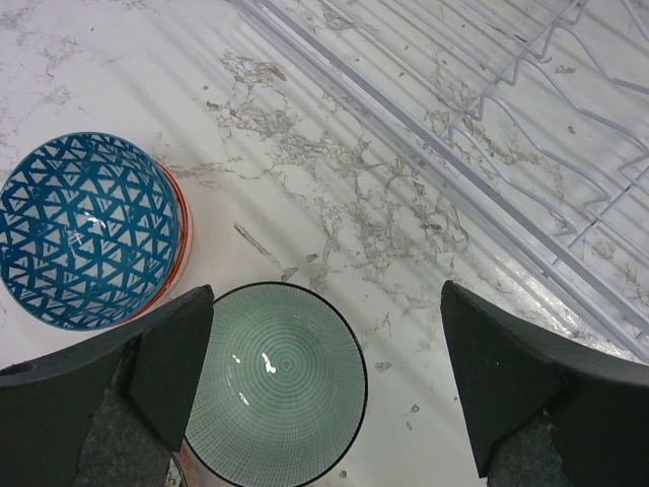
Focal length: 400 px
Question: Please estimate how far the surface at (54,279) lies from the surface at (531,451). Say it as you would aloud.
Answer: twenty-eight centimetres

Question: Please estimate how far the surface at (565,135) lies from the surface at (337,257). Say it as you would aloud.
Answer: eighteen centimetres

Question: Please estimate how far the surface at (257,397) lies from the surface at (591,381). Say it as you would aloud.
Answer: twenty-three centimetres

